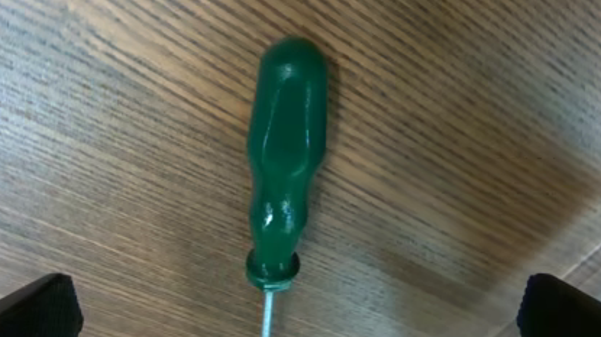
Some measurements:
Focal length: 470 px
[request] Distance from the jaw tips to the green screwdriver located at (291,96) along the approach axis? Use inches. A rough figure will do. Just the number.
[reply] 1
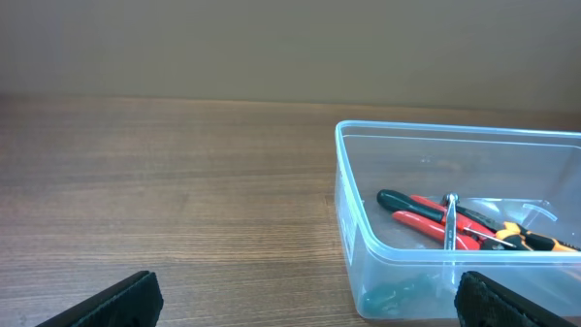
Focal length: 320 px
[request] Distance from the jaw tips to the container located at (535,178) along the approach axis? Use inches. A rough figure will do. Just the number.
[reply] 11
